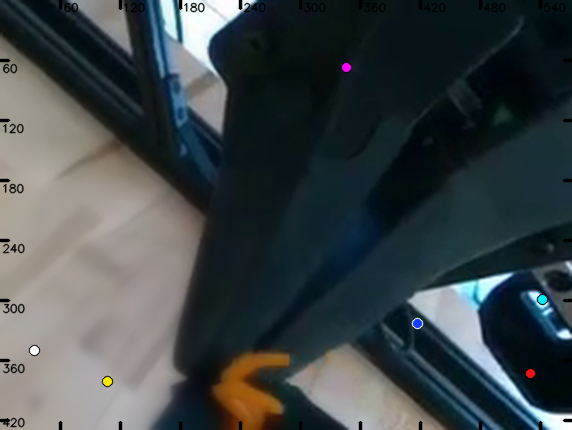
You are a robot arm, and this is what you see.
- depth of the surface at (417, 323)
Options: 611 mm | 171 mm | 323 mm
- 611 mm
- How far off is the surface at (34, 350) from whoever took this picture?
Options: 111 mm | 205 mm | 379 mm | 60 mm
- 379 mm
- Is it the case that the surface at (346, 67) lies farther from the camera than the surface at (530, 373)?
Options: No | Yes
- No
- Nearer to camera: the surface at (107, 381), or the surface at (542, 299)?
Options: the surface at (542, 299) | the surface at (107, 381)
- the surface at (542, 299)
